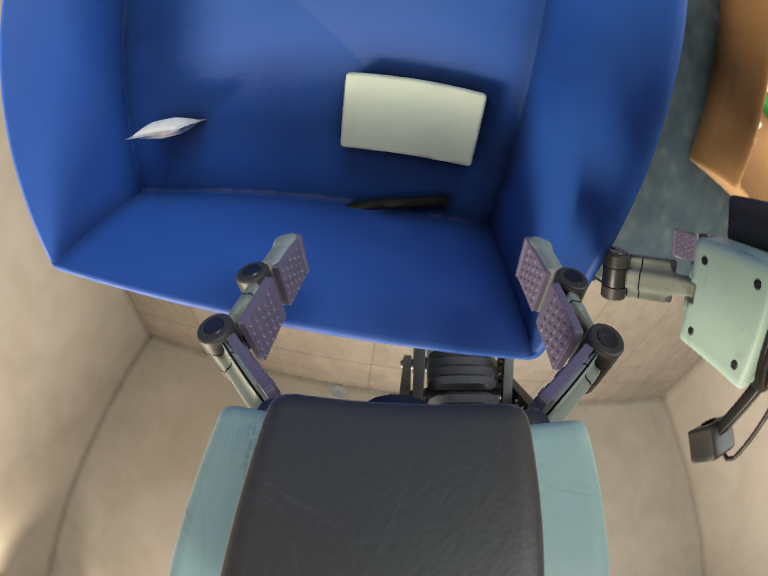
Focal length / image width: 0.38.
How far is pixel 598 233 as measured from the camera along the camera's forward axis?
0.394 ft

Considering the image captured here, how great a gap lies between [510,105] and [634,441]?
2888 mm

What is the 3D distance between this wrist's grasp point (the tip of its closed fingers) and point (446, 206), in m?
0.179

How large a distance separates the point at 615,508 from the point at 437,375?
2.216m

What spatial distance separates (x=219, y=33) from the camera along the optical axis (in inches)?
7.10

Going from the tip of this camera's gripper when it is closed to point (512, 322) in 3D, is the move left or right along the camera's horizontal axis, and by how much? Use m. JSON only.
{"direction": "right", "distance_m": 0.078}

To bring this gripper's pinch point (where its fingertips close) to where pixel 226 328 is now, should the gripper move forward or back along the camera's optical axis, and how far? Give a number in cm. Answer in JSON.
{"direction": "back", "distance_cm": 5.0}

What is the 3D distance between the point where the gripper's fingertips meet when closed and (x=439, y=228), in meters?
0.157

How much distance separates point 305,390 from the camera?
6.088ft

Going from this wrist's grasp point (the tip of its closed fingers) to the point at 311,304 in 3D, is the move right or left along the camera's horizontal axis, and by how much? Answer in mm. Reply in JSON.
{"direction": "left", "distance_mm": 60}

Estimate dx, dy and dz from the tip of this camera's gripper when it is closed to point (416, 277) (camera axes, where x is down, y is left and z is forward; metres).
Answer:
(0.009, -0.011, 0.081)

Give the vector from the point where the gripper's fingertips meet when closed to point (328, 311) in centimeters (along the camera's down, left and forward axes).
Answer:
(3.2, 4.9, 4.4)

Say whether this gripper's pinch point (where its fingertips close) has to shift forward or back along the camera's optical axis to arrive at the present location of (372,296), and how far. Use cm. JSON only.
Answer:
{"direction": "forward", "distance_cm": 5.9}

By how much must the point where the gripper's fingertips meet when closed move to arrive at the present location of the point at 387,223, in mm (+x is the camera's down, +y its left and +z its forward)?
(-45, 10, 139)

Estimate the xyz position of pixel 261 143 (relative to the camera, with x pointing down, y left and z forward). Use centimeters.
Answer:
(-15.1, 12.8, 26.3)

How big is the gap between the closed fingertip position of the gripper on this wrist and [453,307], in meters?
0.076

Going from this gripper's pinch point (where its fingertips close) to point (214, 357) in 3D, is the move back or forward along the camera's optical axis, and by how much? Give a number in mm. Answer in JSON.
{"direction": "back", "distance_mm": 50}

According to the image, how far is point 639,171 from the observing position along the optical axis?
8.9 centimetres

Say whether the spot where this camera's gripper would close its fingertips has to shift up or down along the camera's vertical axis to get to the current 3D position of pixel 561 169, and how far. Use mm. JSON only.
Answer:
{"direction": "up", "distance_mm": 61}

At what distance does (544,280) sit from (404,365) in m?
0.634
